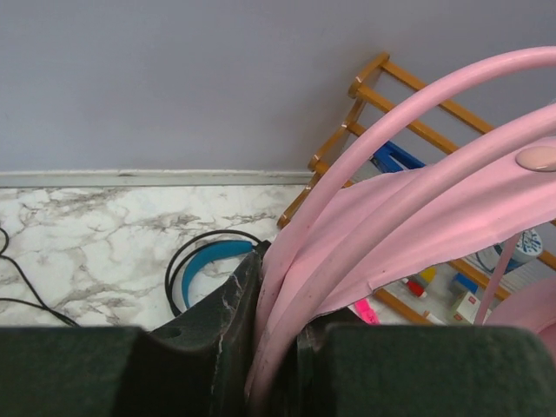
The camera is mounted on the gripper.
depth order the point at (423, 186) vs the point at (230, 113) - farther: point at (230, 113)
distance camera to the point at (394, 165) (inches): 24.5
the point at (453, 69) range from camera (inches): 24.6
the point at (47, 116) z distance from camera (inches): 23.2
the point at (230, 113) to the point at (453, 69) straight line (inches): 15.2
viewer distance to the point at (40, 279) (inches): 23.1
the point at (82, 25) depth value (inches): 18.7
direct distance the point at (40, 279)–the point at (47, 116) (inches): 9.8
